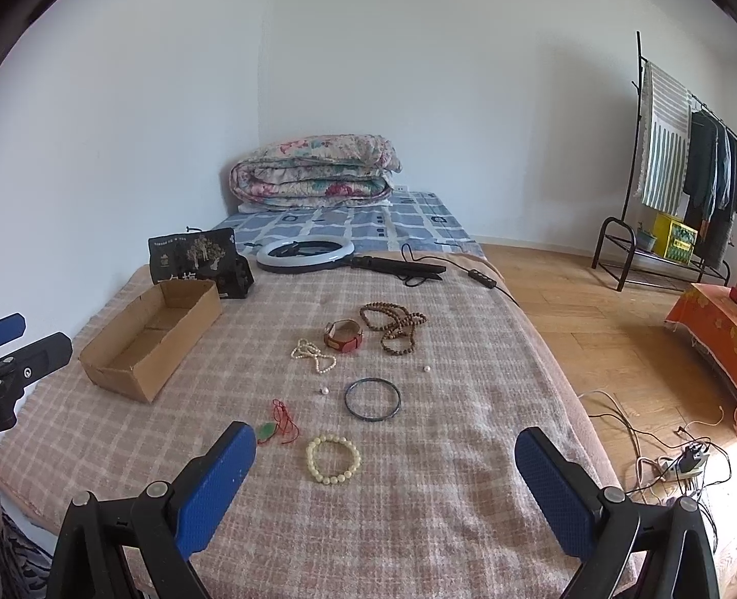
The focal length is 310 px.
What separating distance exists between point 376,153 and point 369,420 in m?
1.124

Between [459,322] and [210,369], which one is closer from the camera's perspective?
[210,369]

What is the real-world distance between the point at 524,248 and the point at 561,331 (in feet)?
3.243

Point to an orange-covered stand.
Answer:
(732, 335)

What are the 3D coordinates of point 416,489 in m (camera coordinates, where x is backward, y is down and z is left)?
(-0.262, 0.183, -0.046)

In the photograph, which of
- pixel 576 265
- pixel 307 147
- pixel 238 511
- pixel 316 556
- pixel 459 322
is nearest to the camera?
pixel 316 556

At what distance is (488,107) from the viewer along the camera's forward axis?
4.847 feet

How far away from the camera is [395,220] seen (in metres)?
1.130

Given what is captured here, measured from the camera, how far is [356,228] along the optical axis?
3.488 feet

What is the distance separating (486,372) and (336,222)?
86.7 centimetres

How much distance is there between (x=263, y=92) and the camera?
145.9 cm

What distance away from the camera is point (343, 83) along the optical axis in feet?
4.771

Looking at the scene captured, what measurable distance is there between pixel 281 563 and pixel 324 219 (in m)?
1.099

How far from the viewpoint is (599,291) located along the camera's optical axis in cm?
137.9

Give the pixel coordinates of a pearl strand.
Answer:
(312, 355)

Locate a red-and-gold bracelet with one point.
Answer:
(344,335)

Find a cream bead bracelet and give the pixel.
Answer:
(332, 459)

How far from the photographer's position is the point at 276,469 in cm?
28.4

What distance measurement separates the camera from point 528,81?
135.6 centimetres

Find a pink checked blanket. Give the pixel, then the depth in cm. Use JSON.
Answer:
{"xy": [431, 514], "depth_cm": 23.7}

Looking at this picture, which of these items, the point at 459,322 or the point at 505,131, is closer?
the point at 459,322

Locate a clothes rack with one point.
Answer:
(686,182)

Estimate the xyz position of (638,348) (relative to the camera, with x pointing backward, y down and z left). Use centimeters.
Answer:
(-94.5, 16.9, -113.4)
